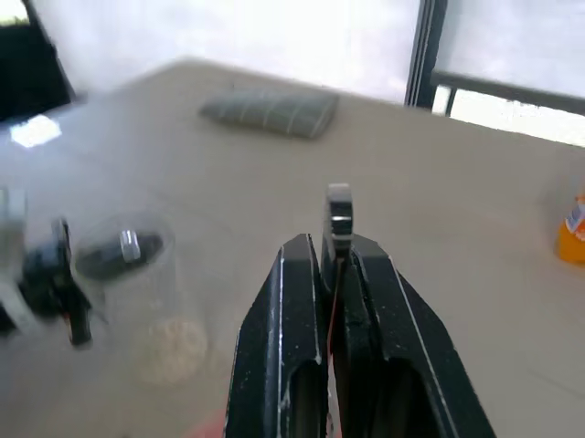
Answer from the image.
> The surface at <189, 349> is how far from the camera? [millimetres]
roughly 299 millimeters
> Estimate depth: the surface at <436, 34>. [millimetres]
roughly 674 millimeters
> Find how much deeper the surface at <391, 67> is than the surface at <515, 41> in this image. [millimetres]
roughly 179 millimeters
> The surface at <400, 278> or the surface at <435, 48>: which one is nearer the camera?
the surface at <400, 278>
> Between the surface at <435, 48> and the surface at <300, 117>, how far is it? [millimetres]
roughly 351 millimeters
